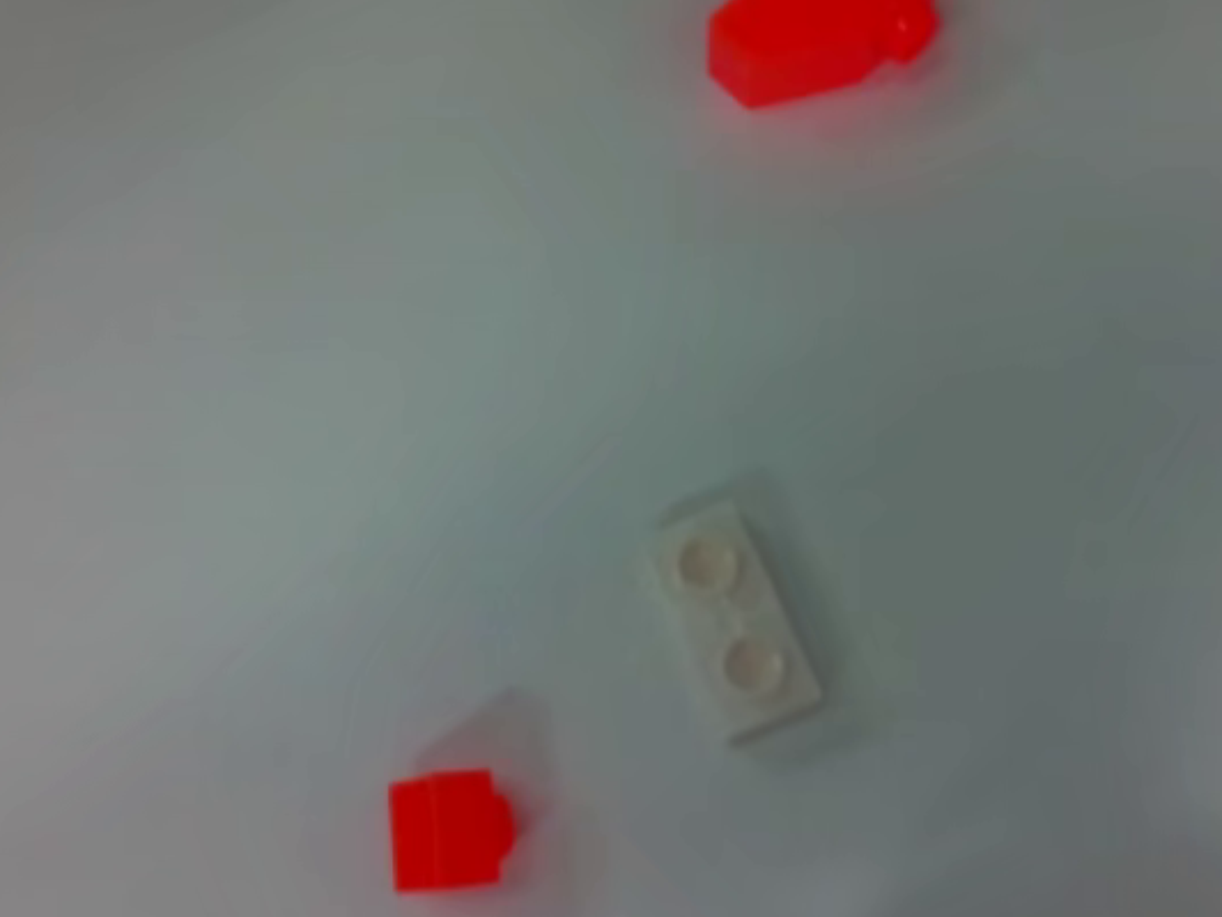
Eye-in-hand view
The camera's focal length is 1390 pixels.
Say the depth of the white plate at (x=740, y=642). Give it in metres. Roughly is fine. 0.21 metres
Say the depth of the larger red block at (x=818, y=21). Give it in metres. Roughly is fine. 0.22 metres
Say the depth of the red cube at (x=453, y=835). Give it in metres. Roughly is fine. 0.20 metres
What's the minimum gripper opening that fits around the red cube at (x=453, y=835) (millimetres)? 18 millimetres
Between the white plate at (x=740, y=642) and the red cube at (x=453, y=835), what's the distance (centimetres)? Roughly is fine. 5 centimetres
